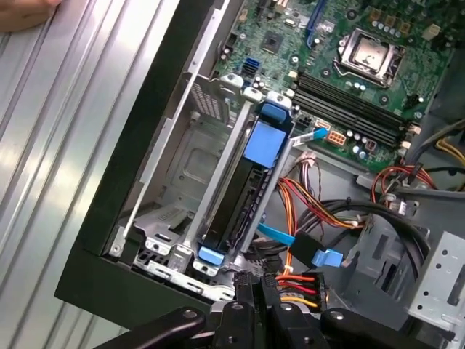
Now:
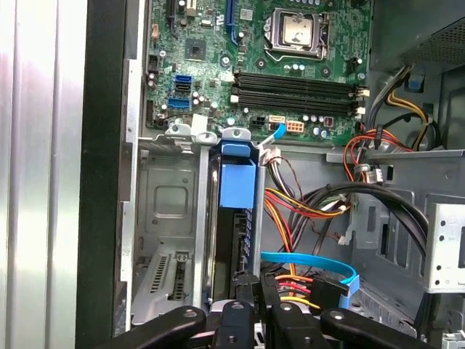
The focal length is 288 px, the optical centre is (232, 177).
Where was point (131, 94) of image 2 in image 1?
[207, 35]
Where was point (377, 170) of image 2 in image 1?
[402, 203]
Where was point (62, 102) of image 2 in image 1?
[146, 50]
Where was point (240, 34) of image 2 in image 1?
[316, 40]
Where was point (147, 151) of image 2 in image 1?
[198, 114]
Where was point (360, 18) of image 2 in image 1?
[436, 62]
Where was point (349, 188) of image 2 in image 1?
[368, 207]
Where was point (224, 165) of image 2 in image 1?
[259, 122]
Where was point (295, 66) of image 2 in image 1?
[356, 85]
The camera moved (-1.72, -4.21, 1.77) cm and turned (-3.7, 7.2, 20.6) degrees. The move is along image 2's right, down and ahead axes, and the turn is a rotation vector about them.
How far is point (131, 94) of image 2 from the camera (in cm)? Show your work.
In image 1: (207, 35)
Lens distortion: small
With the camera's turn undone = (207, 35) rotated by (3.7, -7.2, -20.6) degrees = (114, 33)
Disparity in y = 33 - 94 = -61 px
Pixels from centre = 33 - 177 = -144 px
Depth = (focal length × move down - pixels from centre × move ahead) / disparity = (288 × (-4.21) - (-144) × 1.77) / (-61) = (-1212.48 - (-254.88)) / (-61) = -957.6 / (-61) = 15.7 cm
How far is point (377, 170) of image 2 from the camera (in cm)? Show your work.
In image 1: (402, 203)
Lens distortion: small
With the camera's turn undone = (402, 203) rotated by (3.7, -7.2, -20.6) degrees = (353, 132)
Disparity in y = 132 - 170 = -38 px
Pixels from centre = 132 - 177 = -45 px
Depth = (focal length × move down - pixels from centre × move ahead) / disparity = (288 × (-4.21) - (-45) × 1.77) / (-38) = (-1212.48 - (-79.65)) / (-38) = -1132.83 / (-38) = 29.8 cm
